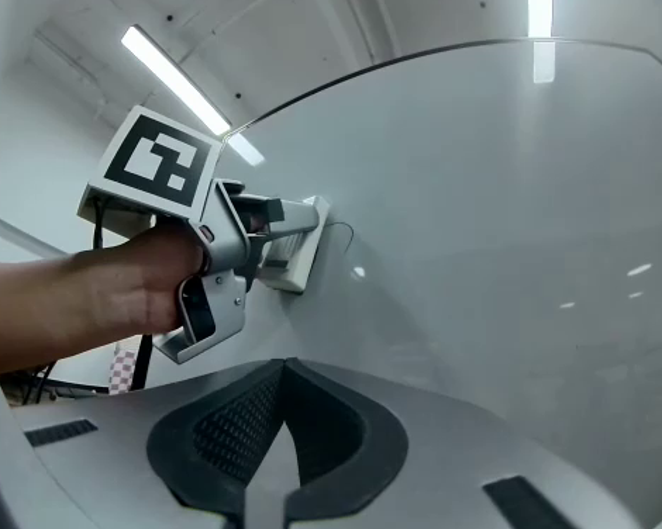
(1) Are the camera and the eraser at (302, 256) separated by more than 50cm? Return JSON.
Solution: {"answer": false}
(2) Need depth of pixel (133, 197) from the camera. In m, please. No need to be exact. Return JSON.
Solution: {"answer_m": 0.08}
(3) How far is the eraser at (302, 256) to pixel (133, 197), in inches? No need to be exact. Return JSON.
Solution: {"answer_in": 6}
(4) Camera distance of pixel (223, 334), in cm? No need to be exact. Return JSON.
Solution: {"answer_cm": 14}
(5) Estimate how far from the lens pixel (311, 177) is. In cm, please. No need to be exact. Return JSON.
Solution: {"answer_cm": 31}
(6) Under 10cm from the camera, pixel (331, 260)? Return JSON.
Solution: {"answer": false}
